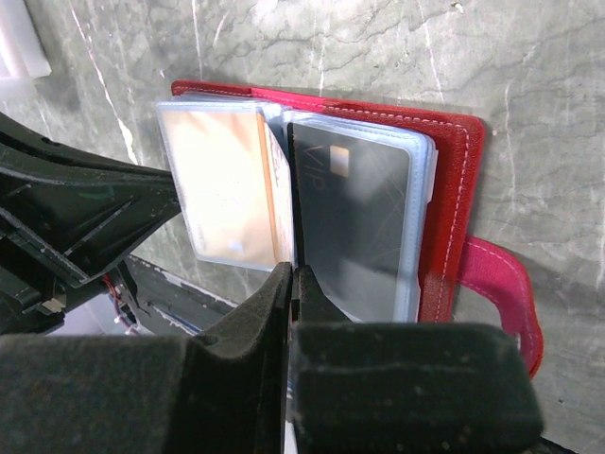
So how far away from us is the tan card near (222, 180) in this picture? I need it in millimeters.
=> 186 mm
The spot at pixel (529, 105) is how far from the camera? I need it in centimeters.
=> 10.0 cm
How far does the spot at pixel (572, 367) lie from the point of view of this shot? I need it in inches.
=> 5.0 in
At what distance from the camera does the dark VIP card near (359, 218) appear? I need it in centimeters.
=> 14.4 cm
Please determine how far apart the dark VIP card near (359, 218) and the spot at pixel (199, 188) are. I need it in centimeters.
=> 9.5 cm
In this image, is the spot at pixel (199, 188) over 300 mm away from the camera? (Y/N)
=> N
